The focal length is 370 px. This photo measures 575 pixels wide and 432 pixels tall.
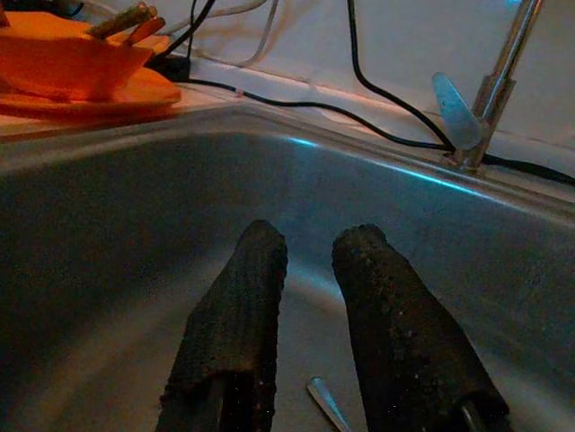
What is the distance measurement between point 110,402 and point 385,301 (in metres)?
0.284

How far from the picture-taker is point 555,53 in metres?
0.329

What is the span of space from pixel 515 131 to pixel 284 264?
38.3 centimetres

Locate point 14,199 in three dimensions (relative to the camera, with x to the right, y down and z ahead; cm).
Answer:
(-16.2, -0.6, 21.3)

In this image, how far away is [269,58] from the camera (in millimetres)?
474

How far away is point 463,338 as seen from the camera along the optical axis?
0.199ft

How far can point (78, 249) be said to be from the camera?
26.1cm

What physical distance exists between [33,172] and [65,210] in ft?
0.108

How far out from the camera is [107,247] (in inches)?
11.20

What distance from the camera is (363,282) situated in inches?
3.08

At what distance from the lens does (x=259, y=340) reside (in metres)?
0.060

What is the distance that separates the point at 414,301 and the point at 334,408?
0.273m

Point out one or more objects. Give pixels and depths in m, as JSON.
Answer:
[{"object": "small utensil", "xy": [325, 403], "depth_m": 0.298}]

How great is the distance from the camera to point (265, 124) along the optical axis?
0.395m

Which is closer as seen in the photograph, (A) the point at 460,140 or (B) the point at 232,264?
(B) the point at 232,264

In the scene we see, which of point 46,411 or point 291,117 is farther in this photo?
point 291,117

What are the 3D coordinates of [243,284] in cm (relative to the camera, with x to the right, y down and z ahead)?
(-0.8, 1.5, 6.9)

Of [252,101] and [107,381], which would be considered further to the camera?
[252,101]
